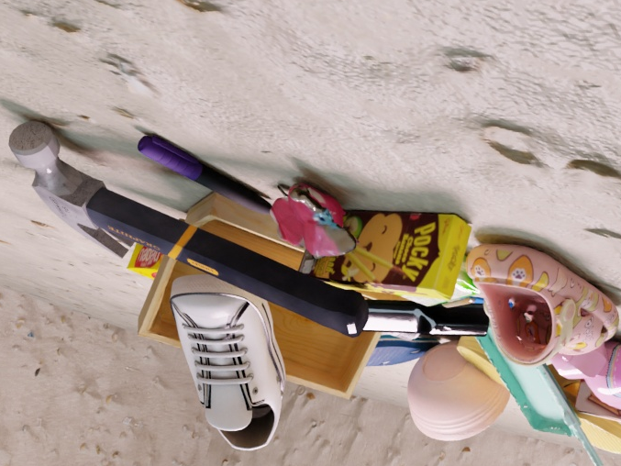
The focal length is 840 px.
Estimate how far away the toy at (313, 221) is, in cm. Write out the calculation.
Opposite edges: (275, 200), (355, 247)
Real size across the line of sight ~ 7.3 cm
Apparent size = sqrt((355 - 275)**2 + (247 - 200)**2) = 93 px
Depth = focal length * real size / apparent size = 840 * 7.3 / 93 = 65.9 cm
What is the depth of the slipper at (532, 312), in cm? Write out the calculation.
Opposite edges: (484, 307), (617, 307)
Real size across the line of sight ~ 11.2 cm
Apparent size = 617 - 484 = 133 px
Depth = focal length * real size / apparent size = 840 * 11.2 / 133 = 70.7 cm
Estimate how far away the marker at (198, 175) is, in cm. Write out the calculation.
Opposite edges: (139, 139), (270, 210)
Real size across the line of sight ~ 12.0 cm
Apparent size = sqrt((270 - 139)**2 + (210 - 139)**2) = 149 px
Depth = focal length * real size / apparent size = 840 * 12.0 / 149 = 67.7 cm
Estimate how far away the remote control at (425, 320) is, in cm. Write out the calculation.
Opposite edges: (366, 317), (489, 321)
Real size across the line of sight ~ 12.1 cm
Apparent size = sqrt((489 - 366)**2 + (321 - 317)**2) = 123 px
Depth = focal length * real size / apparent size = 840 * 12.1 / 123 = 82.6 cm
